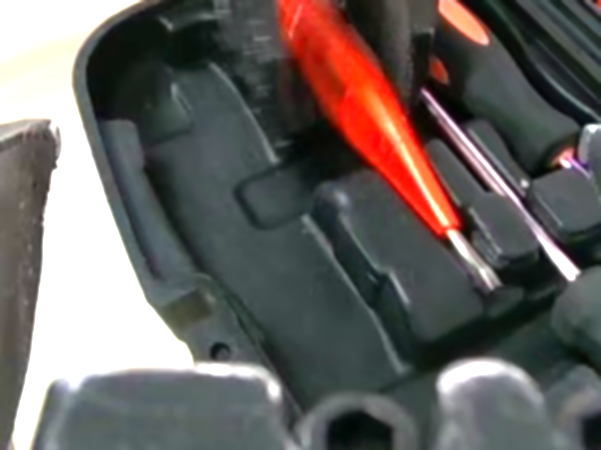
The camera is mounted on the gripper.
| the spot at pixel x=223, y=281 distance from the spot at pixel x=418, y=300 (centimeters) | 5 |
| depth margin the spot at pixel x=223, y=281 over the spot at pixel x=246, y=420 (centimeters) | 18 |
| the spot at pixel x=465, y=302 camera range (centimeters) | 22 |
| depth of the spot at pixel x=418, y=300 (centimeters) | 22 |
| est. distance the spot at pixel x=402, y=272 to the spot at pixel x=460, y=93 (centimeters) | 6 |
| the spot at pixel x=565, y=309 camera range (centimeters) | 21 |
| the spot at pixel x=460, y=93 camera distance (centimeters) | 25 |
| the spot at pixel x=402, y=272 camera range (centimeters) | 22 |
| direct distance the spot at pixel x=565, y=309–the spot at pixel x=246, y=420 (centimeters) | 18 |
